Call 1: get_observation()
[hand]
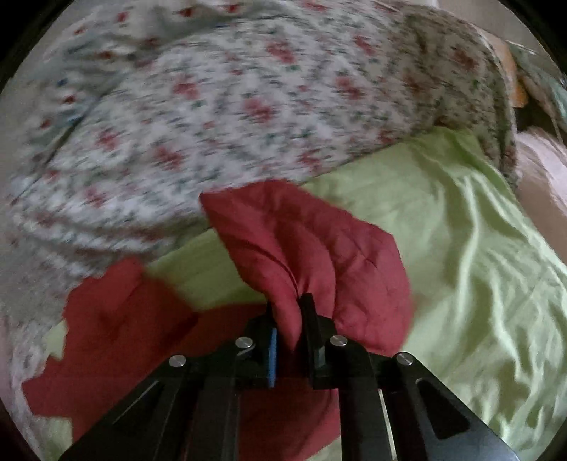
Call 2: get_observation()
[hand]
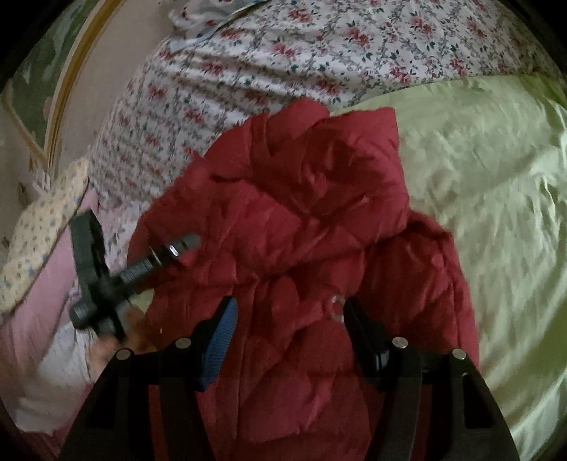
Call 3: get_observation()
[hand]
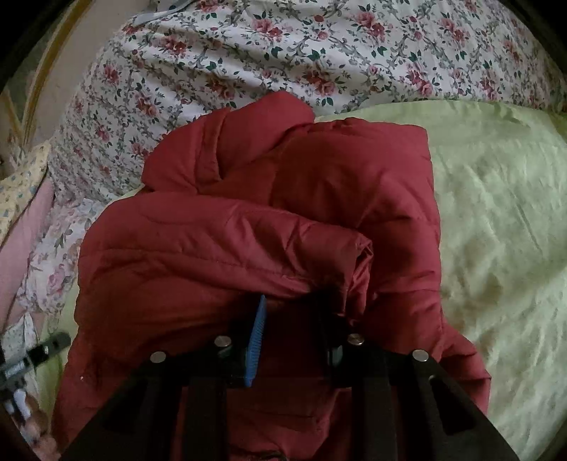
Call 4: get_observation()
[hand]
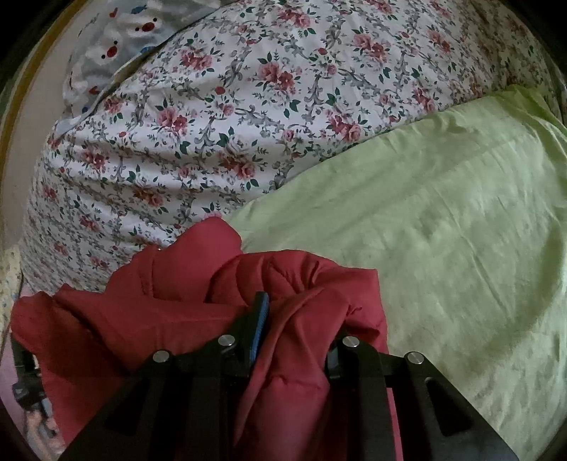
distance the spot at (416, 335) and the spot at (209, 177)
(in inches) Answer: Around 11.3 inches.
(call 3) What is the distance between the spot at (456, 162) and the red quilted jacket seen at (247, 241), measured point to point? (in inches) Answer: Around 8.4 inches.
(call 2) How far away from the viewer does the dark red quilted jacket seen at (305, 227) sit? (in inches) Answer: Around 9.3 inches.
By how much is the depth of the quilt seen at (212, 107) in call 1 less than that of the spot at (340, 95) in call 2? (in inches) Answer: 3.7 inches.
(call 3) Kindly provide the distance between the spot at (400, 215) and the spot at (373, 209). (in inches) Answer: Around 0.6 inches.
